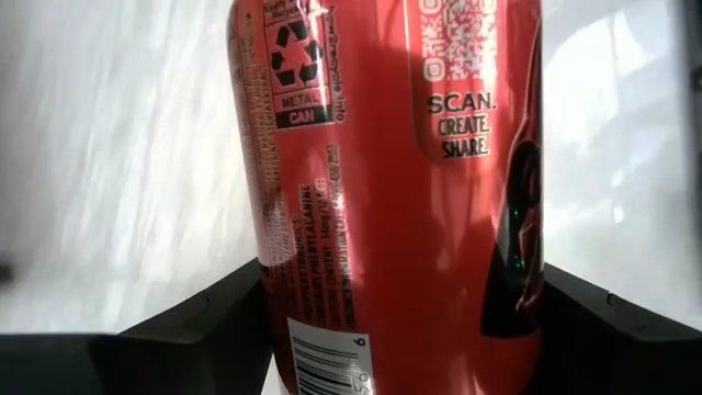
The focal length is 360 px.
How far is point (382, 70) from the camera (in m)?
0.054
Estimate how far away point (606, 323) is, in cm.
6.2
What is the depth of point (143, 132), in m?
0.162
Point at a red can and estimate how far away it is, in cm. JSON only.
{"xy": [388, 86], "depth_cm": 5.4}
